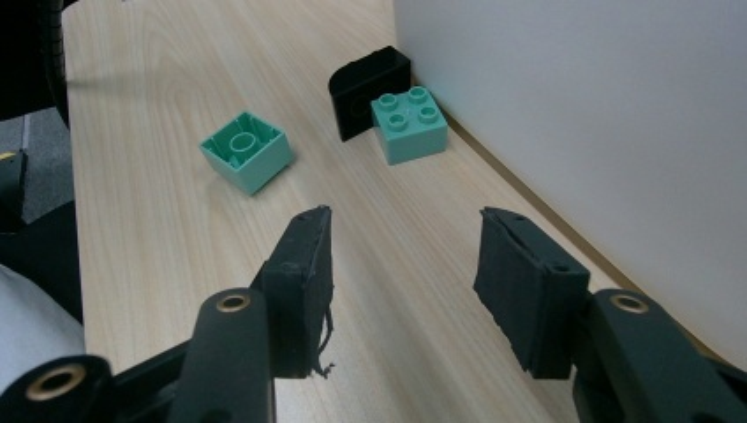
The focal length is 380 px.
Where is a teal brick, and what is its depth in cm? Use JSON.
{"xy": [407, 118], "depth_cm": 19.2}
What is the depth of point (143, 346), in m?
0.156
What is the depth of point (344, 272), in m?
0.167
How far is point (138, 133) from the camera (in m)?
0.236
